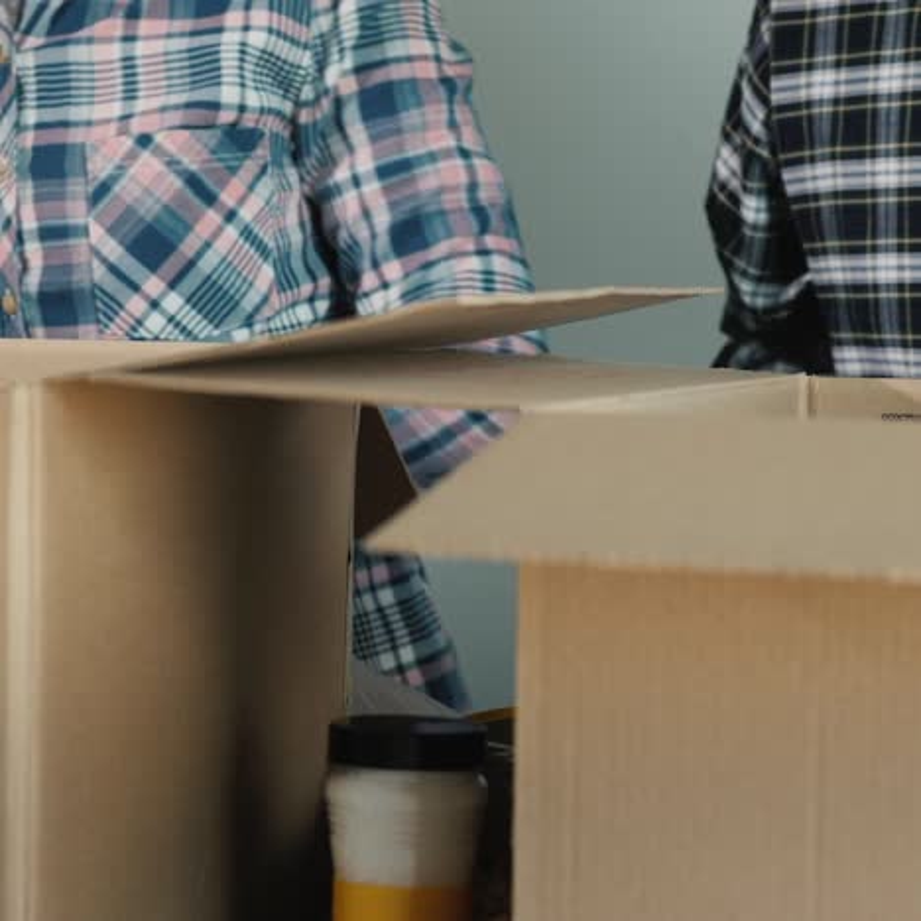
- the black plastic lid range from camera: 1.41 m
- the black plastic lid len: 0.08 m
